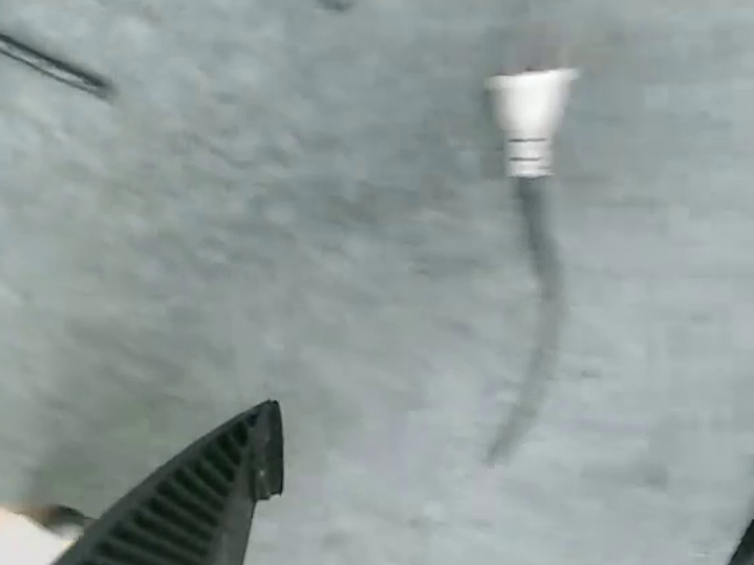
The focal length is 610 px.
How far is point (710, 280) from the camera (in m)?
0.276
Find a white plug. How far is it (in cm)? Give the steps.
Pixel: (530, 97)
Opposite edges: (531, 70), (541, 175)
Size in the image = √((541 - 531)² + (175 - 70)²) = 105 px
Real size ≈ 4.0 cm
Depth = focal length · real size / size in the image = 610 · 4.0 / 105 = 23.2 cm
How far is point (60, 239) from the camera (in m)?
0.217
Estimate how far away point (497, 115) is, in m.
0.240
